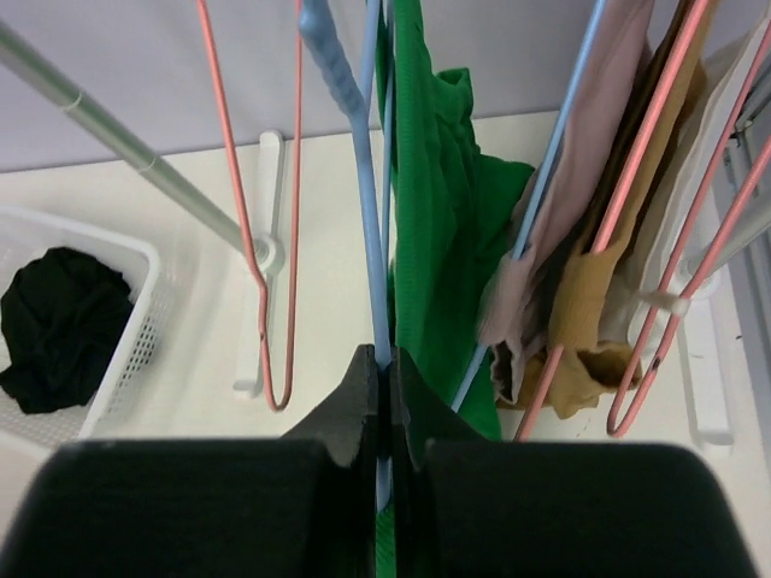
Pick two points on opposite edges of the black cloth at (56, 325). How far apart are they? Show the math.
True span ~ 20.4 cm
Edges: (21, 408), (87, 256)
Apparent span = sqrt((87 - 21)**2 + (408 - 256)**2) = 166 px
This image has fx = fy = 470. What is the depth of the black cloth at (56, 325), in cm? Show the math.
Distance = focal length * true span / apparent span = 470 * 20.4 / 166 = 57.8 cm
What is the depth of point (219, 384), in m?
0.601
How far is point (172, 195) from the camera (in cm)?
43.6
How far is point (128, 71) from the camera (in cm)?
55.4
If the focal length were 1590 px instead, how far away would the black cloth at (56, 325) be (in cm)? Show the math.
Distance = focal length * true span / apparent span = 1590 * 20.4 / 166 = 195.4 cm
